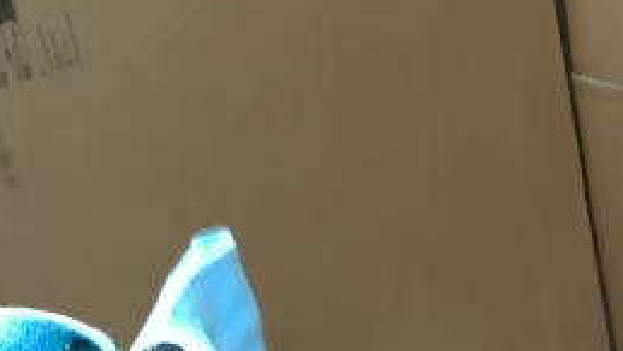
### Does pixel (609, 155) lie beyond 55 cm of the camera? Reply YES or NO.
YES.

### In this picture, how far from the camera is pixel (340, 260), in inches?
Somewhere near 35.1 in.

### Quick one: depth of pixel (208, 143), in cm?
That's 79.5 cm.

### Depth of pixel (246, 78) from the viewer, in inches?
31.1 in from the camera.

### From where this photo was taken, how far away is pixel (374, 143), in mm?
Estimated at 863 mm.

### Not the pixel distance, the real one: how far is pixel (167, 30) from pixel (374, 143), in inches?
Roughly 10.1 in.

